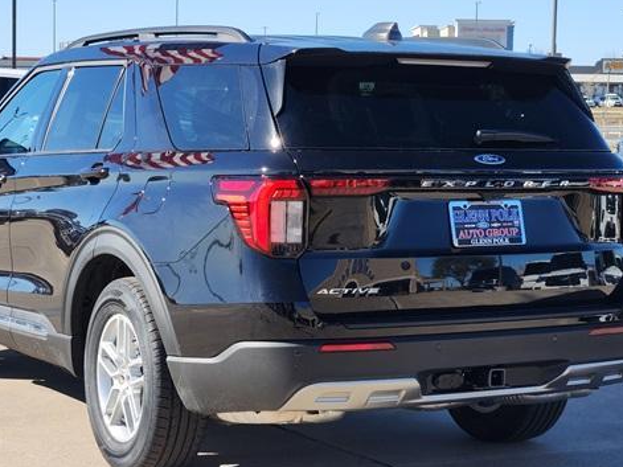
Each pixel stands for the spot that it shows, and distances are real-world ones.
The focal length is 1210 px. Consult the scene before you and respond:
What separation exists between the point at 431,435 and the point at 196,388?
1.95m

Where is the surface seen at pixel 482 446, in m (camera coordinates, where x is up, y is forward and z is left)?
(-1.08, 6.13, -0.86)

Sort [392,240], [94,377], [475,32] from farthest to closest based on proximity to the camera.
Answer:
1. [475,32]
2. [94,377]
3. [392,240]

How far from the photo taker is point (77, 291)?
5.62m

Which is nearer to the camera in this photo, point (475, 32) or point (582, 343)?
point (582, 343)

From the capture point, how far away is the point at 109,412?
5.45 m

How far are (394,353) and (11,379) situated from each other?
141 inches

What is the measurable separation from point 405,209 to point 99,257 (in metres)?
1.50

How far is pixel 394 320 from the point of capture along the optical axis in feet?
15.3

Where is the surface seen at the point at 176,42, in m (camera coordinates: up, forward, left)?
(0.85, 5.41, 0.60)

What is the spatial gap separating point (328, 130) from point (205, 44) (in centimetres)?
82

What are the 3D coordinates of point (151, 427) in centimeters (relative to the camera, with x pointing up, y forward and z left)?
(-81, 503, 67)

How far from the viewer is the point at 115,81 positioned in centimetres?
571

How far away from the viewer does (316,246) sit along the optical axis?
4.59 m

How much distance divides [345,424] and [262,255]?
2.20 m

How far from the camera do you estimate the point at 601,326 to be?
5.13 metres

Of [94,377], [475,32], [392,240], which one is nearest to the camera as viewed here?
[392,240]

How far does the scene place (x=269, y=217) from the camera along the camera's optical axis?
4.54 m

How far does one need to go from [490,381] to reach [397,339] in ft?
1.65

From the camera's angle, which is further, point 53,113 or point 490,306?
point 53,113

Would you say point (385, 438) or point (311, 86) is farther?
point (385, 438)

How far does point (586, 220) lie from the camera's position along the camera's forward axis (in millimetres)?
5191

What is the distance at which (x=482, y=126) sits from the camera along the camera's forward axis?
16.8 feet
